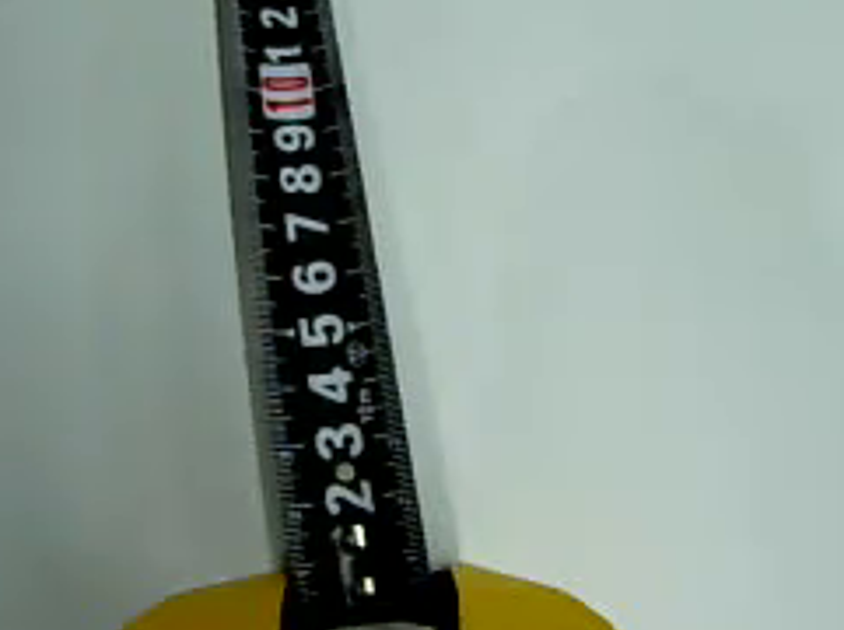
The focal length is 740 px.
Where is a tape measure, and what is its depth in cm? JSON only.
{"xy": [327, 383], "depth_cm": 11.8}
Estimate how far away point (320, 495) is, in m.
0.109
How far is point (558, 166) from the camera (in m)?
0.156
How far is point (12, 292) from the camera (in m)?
0.151
